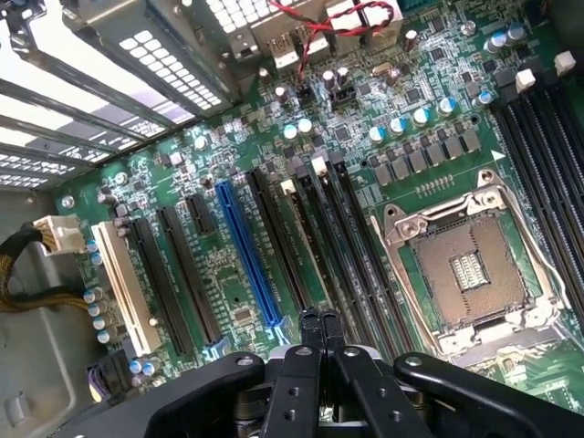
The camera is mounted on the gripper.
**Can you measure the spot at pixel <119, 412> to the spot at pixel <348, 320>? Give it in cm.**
15.2 cm.

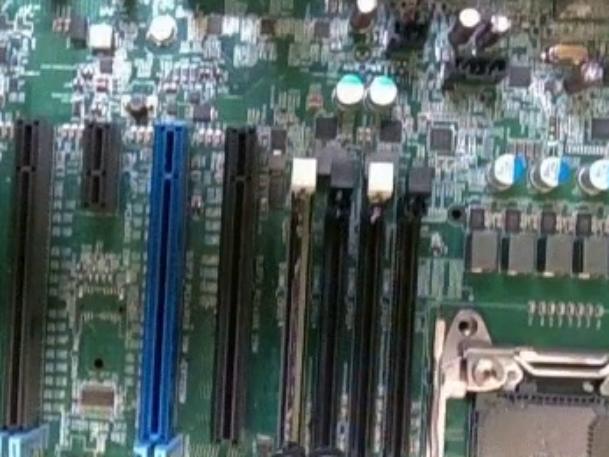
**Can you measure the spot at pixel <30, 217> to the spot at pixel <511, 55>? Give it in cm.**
14.6 cm.

